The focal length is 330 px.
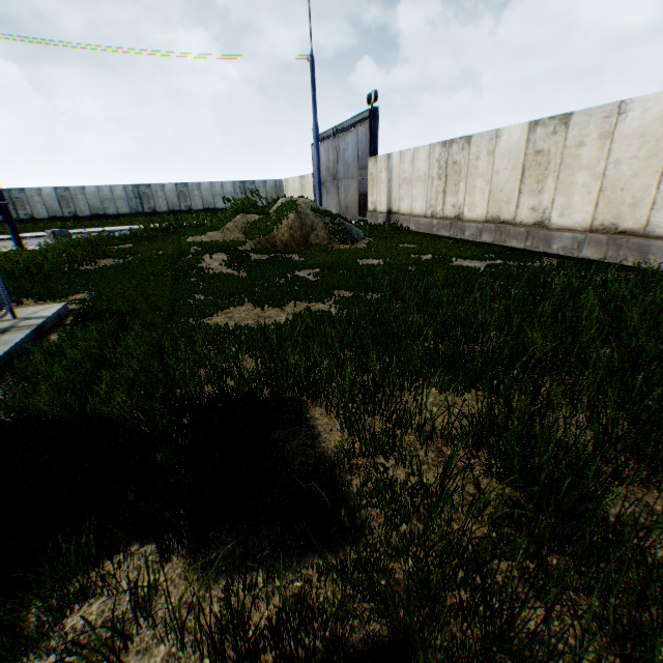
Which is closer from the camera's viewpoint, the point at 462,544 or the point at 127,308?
the point at 462,544

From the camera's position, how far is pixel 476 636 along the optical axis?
1.61m

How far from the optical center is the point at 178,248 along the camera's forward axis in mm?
11148

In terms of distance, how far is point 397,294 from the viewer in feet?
22.6

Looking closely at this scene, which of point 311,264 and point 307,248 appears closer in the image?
point 311,264

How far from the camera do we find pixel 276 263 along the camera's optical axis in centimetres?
984

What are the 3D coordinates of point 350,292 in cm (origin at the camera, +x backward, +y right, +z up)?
(-746, 43, 87)

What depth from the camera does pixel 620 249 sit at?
8.22 metres

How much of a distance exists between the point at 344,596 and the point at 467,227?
43.9 ft

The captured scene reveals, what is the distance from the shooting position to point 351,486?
2621 mm

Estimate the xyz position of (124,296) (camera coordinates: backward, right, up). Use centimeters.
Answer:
(-700, -436, 73)

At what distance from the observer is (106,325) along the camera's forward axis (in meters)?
5.69

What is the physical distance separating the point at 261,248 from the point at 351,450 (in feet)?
34.6

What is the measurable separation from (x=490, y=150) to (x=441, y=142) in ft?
9.06

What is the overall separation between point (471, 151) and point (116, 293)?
12381 millimetres

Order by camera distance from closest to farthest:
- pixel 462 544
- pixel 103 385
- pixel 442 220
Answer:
pixel 462 544, pixel 103 385, pixel 442 220

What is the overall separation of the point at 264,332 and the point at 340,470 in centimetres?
284

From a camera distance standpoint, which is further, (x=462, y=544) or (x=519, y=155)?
(x=519, y=155)

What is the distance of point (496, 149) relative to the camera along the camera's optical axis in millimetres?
11094

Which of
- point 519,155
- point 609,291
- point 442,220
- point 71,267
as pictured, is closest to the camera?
point 609,291

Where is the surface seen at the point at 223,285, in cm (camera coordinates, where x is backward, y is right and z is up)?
(-754, -246, 105)

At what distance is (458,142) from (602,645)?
1453 centimetres

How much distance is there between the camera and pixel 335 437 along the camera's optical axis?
10.4 ft
